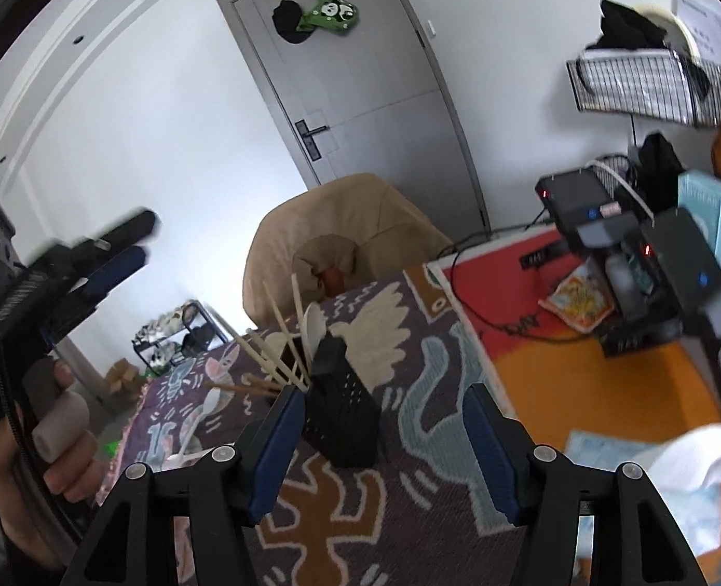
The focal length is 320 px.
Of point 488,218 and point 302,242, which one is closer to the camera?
point 302,242

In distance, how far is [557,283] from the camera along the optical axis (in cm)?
37.9

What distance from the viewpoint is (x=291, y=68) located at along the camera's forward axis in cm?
131.6

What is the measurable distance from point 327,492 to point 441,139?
1.709 m

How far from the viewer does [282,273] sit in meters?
0.795

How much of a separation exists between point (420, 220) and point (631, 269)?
1.378 ft

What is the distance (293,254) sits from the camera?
2.563 ft

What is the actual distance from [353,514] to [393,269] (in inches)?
18.95

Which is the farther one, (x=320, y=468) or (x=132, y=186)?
(x=132, y=186)

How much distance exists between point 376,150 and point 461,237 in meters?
0.727

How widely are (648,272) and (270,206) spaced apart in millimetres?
1748

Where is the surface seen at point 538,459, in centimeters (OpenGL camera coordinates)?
(4.5, -4.2, -6.5)

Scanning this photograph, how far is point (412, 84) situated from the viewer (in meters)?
1.392

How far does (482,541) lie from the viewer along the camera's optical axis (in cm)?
17.7

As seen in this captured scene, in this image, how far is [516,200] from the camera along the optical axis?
122.9 centimetres

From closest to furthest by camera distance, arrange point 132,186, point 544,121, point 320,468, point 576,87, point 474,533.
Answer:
point 474,533 → point 320,468 → point 576,87 → point 544,121 → point 132,186

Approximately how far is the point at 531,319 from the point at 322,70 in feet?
5.187

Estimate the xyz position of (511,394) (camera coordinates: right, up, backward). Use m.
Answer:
(0.150, -0.101, -0.283)

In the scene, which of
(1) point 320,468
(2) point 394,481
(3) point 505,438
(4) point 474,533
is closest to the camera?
(3) point 505,438

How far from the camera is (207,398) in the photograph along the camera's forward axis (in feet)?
1.559

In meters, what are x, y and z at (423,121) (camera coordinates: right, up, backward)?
(0.316, 0.912, -1.500)

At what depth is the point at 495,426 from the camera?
0.269ft

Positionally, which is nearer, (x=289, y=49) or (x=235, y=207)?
(x=289, y=49)
